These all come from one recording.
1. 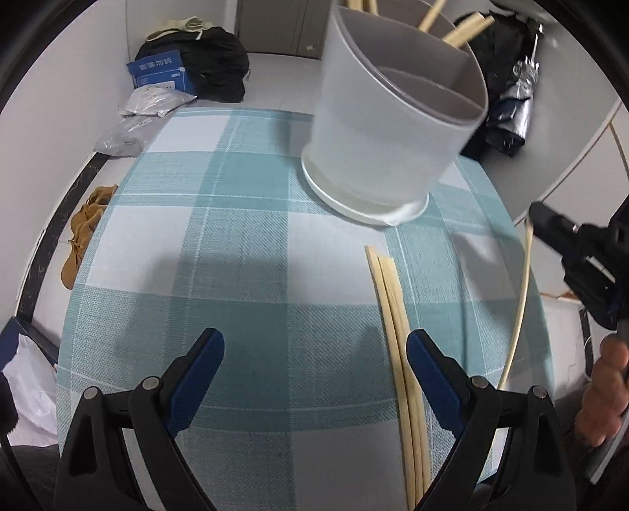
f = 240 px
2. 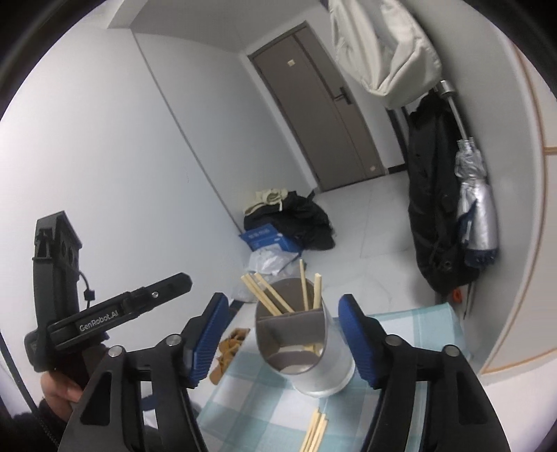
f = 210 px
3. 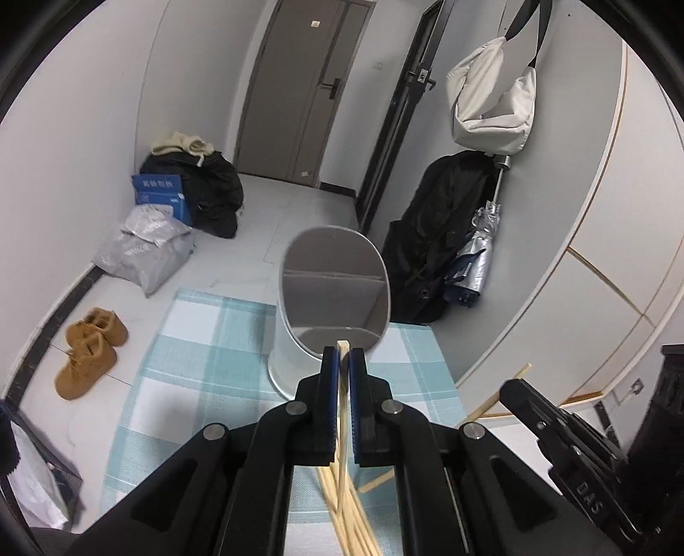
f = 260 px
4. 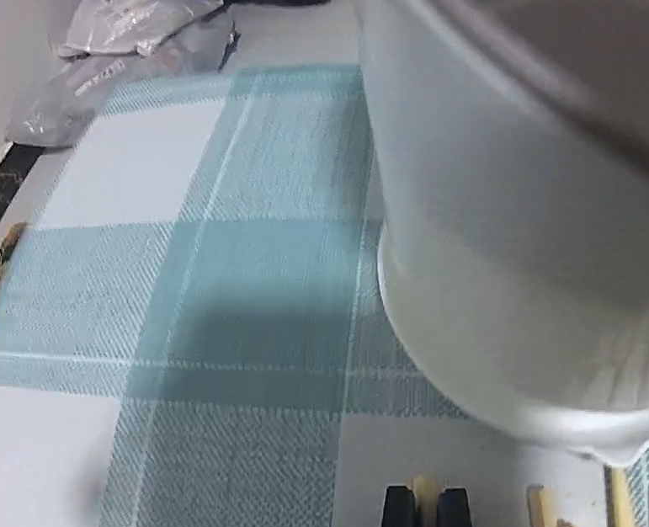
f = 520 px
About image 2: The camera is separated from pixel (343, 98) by 186 cm.
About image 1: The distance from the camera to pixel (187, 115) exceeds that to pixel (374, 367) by 8 cm.
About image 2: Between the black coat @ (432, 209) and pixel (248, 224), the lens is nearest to the black coat @ (432, 209).
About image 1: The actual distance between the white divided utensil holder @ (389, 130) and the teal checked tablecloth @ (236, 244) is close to 12 cm.
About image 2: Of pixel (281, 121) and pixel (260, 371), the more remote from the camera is pixel (281, 121).
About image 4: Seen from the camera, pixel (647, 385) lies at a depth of 9 cm.
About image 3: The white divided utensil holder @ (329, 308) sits 27 cm from the camera.
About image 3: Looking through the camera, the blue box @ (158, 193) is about 95 cm away.
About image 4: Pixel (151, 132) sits 23 cm from the camera.
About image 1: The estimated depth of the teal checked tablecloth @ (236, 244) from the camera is 15 cm.
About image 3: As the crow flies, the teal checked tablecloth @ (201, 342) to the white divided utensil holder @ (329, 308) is 19 cm.
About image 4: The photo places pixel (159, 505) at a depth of 13 cm.
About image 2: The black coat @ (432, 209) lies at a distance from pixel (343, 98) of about 213 cm.
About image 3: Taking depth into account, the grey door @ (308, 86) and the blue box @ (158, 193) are 168 cm apart.
